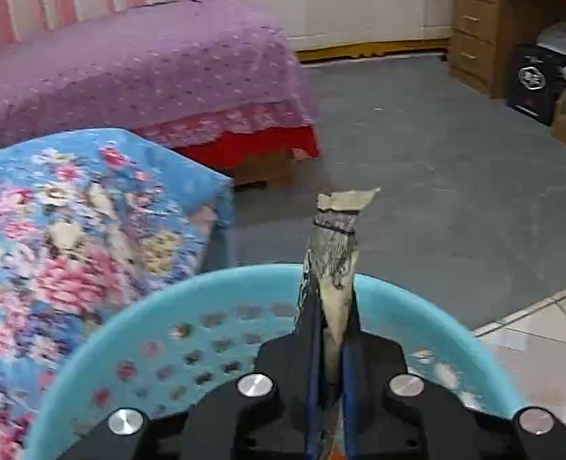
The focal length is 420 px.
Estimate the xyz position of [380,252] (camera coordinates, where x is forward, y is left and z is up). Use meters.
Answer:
(1.006, -0.237, -0.056)

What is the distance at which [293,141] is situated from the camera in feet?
3.649

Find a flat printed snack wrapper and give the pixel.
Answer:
(330, 286)

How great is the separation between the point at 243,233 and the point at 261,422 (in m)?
1.053

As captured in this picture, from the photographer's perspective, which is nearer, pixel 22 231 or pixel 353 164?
pixel 22 231

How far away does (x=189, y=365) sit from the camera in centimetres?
27.3

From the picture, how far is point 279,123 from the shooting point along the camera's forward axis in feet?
3.494

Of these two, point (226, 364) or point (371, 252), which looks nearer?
point (226, 364)

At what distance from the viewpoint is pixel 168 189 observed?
1.676 ft

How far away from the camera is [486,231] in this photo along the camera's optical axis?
101.3 cm

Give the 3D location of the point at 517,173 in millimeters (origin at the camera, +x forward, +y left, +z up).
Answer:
(1209, -760, 176)

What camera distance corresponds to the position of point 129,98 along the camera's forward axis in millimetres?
970

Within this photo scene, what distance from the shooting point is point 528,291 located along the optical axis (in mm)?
824

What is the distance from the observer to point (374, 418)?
0.228 ft

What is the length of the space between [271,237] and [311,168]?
371mm

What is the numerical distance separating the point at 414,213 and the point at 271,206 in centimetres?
40.6

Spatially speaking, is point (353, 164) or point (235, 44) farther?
point (353, 164)

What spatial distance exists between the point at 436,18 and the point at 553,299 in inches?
86.22
